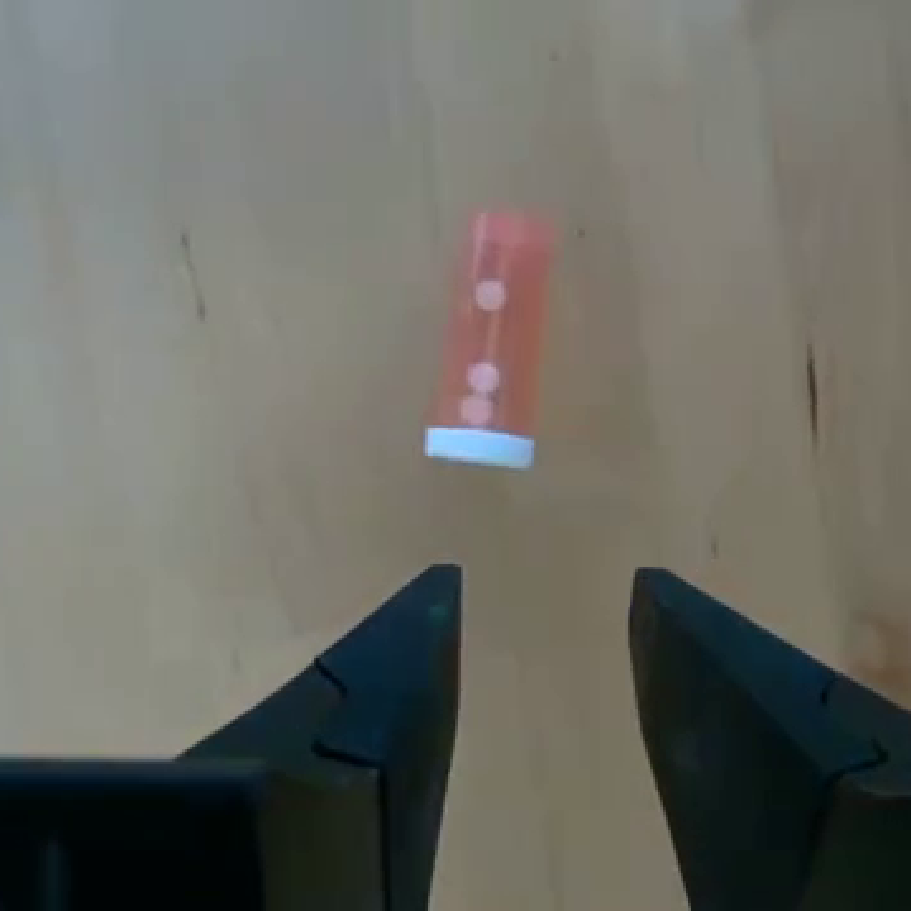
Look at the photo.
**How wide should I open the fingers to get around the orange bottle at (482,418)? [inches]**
1.0

